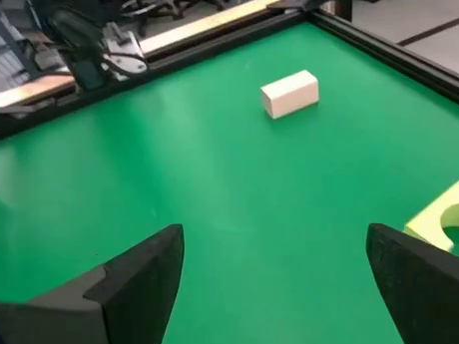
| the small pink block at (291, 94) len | 67 mm |
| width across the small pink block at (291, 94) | 38 mm |
